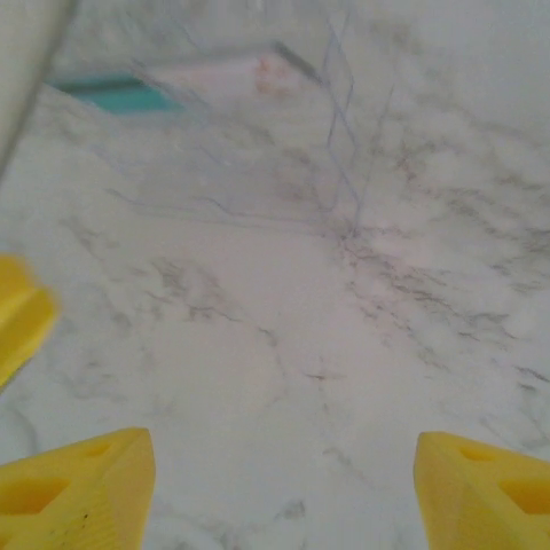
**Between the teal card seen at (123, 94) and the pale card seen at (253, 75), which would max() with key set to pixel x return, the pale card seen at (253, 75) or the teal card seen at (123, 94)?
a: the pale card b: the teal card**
a: the pale card

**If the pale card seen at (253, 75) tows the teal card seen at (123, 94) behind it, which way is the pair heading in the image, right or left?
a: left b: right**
b: right

